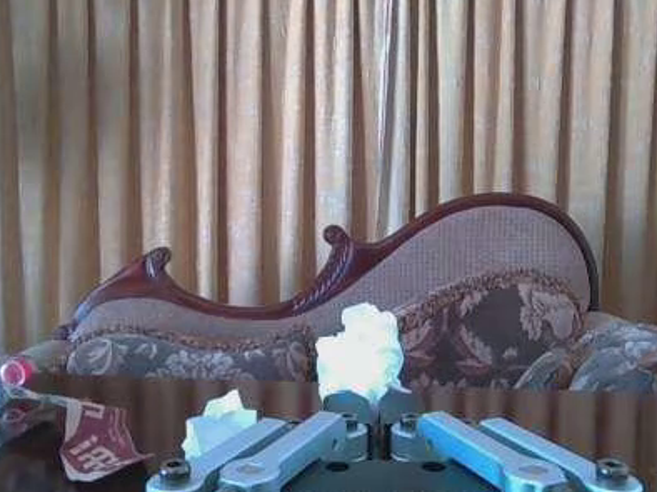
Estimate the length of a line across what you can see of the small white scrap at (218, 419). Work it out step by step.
Actual size ~ 6.6 cm
Edge pixels: (182, 442), (242, 405)
Apparent size = sqrt((242 - 182)**2 + (442 - 405)**2) = 70 px
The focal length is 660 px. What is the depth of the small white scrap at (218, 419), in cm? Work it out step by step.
Depth = focal length * actual size / apparent size = 660 * 6.6 / 70 = 62.2 cm
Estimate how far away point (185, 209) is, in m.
2.636
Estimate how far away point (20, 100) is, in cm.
262.5
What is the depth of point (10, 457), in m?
0.623
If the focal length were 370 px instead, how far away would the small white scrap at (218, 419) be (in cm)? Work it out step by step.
Depth = focal length * actual size / apparent size = 370 * 6.6 / 70 = 34.9 cm
